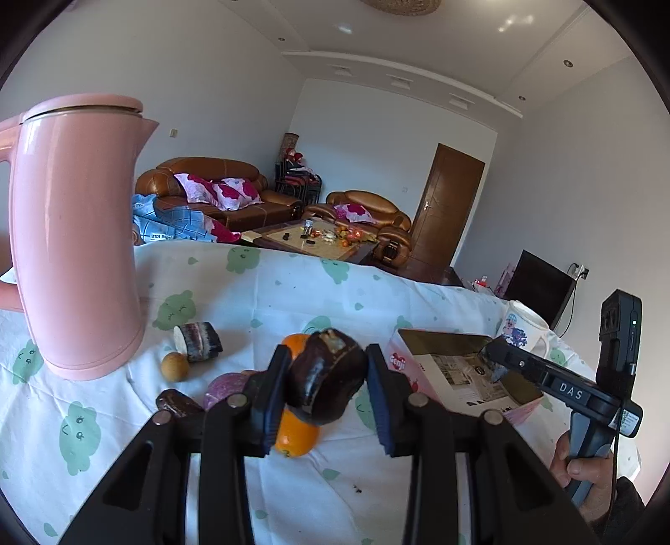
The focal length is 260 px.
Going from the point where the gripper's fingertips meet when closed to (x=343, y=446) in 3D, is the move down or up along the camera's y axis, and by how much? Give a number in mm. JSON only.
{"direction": "down", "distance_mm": 99}

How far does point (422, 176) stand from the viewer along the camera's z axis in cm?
388.7

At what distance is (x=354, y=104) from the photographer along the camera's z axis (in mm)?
3692

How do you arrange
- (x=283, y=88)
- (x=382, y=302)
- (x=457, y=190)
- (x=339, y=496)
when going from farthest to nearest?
(x=457, y=190) > (x=283, y=88) > (x=382, y=302) > (x=339, y=496)

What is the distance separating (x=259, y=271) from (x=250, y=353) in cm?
11.8

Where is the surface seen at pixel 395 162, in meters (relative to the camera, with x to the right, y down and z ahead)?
(1.161, -2.112, 3.908)

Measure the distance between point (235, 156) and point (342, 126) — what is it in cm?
199.9

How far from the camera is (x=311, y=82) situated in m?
3.681

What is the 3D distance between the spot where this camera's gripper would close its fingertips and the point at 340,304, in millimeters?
231

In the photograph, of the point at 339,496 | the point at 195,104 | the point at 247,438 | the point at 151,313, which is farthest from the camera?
the point at 195,104

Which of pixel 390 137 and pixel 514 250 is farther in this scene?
pixel 390 137

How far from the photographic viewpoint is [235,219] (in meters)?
2.237

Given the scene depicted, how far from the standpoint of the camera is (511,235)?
2407mm

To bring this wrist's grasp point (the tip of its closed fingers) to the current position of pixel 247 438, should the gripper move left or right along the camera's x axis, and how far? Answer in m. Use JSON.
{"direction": "left", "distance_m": 0.023}

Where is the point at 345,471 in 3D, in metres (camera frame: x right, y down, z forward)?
(0.014, 0.144, 0.162)

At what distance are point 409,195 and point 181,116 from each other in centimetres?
363.2

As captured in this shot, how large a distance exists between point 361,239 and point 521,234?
184.7 cm

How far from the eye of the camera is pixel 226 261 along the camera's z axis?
31.7cm

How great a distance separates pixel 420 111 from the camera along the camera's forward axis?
11.391ft

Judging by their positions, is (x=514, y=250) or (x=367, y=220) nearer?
(x=514, y=250)

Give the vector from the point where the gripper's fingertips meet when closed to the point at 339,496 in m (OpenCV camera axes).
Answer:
(0.009, 0.117, 0.009)

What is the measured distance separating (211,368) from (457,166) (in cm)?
470.9

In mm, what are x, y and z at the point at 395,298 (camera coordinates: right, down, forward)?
(107, 18, 395)

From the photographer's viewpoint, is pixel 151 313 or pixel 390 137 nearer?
pixel 151 313

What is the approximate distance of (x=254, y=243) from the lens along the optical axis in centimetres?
154.9

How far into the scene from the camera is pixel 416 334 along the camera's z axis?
0.308m

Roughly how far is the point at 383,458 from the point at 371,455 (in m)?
0.011
